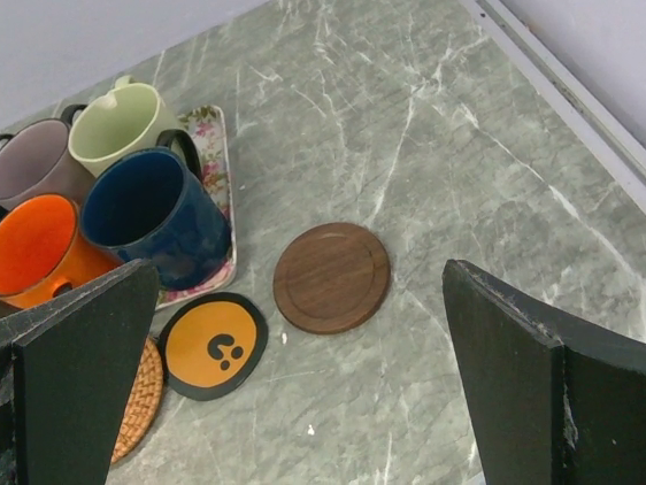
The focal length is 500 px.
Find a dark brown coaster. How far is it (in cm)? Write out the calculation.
Pixel: (331, 283)
Opposite edges: (274, 278), (389, 278)
Size in the image = 389 - 274 = 115 px
True size ≈ 8.9 cm
Distance = focal length · true size / size in the image = 500 · 8.9 / 115 = 38.7 cm
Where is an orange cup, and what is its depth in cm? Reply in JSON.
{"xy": [16, 260], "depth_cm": 39.3}
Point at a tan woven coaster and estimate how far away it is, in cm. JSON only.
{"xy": [148, 382], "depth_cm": 36.8}
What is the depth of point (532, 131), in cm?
39.2
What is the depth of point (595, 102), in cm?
39.2
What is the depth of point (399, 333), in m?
0.337
